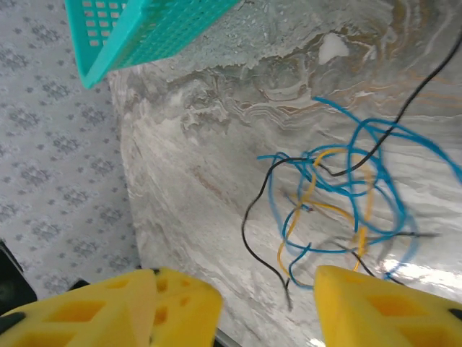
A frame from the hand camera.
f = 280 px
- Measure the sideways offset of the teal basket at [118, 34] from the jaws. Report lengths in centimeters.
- 7.8 cm left
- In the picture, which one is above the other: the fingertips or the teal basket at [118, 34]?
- the teal basket at [118, 34]
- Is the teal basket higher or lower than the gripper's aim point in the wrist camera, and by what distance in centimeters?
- 7.7 cm up
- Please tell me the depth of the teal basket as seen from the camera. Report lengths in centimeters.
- 19.0 cm
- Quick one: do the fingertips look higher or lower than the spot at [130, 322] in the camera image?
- higher
